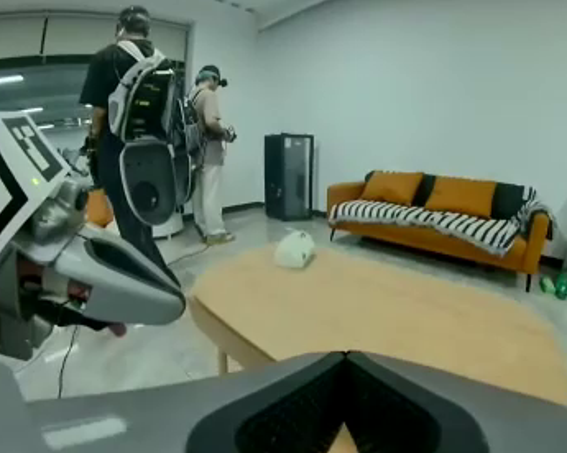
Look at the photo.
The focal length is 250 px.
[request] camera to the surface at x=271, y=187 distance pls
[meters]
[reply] Around 3.07 m.
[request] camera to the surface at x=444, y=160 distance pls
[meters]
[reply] Around 1.79 m.
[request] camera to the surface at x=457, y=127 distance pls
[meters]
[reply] Around 1.64 m.
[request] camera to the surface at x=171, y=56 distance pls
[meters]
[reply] Around 2.81 m.
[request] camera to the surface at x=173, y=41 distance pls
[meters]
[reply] Around 2.75 m.
